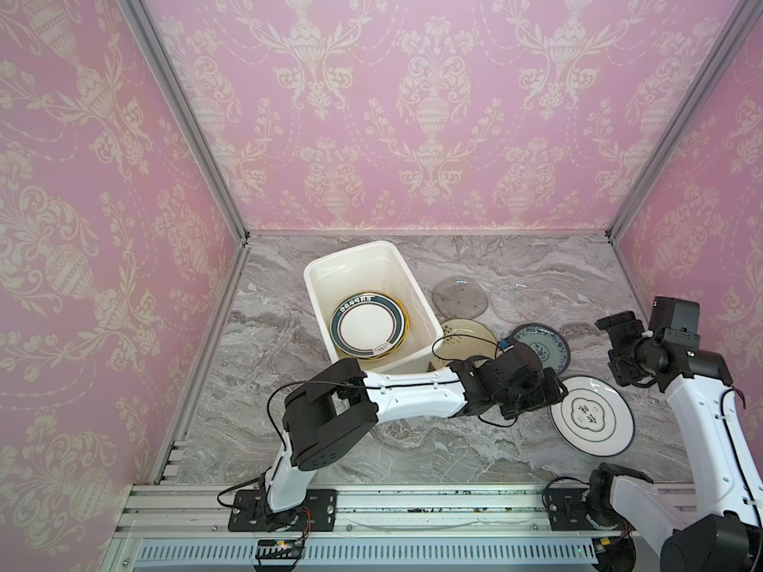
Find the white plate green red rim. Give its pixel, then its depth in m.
(367, 325), 0.983 m
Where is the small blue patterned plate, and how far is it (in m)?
(555, 350), 0.974 m
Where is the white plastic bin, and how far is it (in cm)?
(374, 313), 99.8 cm
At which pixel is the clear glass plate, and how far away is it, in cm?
(456, 296), 108.2 cm
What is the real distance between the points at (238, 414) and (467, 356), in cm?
55.8
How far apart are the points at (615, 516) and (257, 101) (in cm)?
114.9
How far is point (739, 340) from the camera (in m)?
0.815
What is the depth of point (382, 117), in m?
0.971
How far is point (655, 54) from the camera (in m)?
0.854
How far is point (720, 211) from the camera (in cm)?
86.8
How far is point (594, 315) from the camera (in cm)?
105.1
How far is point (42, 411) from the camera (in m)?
0.599
